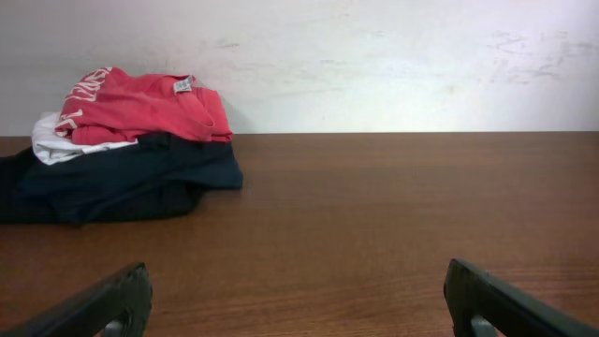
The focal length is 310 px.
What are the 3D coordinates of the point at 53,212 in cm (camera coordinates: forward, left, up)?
(35.0, 28.8, -5.1)

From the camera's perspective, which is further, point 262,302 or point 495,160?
point 495,160

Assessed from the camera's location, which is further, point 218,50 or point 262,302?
point 218,50

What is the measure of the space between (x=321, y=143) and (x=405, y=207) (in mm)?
226

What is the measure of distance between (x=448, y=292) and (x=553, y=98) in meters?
0.80

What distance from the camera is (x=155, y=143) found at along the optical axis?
0.39m

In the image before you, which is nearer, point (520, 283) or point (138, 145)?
point (520, 283)

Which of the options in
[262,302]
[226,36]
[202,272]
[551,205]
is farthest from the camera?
[226,36]

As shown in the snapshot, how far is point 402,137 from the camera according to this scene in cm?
64.2

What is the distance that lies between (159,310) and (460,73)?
25.80 inches

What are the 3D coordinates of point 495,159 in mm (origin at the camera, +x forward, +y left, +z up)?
(568, -367, 18)

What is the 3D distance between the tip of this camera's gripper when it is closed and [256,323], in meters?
0.20

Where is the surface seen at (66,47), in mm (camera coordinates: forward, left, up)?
(507, 394, 206)

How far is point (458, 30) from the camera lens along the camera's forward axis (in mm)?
574

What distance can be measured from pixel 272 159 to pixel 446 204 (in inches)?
11.12

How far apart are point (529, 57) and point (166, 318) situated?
2.548 ft

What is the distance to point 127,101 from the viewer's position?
0.40m

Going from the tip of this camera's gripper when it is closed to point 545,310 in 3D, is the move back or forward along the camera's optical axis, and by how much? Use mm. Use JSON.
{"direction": "back", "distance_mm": 33}

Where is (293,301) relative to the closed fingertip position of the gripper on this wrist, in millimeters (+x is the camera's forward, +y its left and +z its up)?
(190, 6, -91)

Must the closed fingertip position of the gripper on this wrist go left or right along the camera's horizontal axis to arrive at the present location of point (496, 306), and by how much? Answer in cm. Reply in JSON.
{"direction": "right", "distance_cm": 4.7}

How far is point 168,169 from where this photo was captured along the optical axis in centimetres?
37.7

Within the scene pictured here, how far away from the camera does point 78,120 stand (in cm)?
37.8

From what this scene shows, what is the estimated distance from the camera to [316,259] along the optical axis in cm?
33.2

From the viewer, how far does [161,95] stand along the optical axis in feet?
1.41

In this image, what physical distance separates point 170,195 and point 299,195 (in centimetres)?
17.1

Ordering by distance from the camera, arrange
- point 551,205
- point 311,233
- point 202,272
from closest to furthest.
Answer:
1. point 202,272
2. point 311,233
3. point 551,205

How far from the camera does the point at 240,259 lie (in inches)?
12.86
